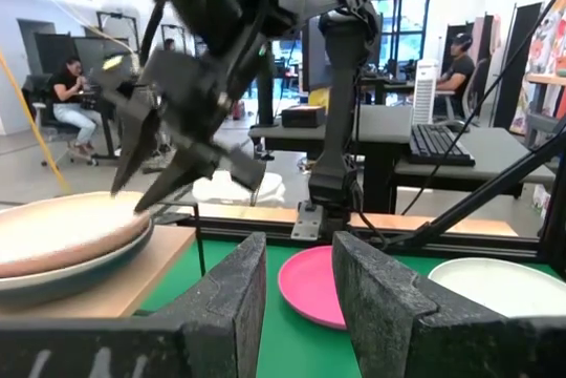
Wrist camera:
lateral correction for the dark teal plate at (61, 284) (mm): left by 175
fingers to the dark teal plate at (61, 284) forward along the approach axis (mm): 128
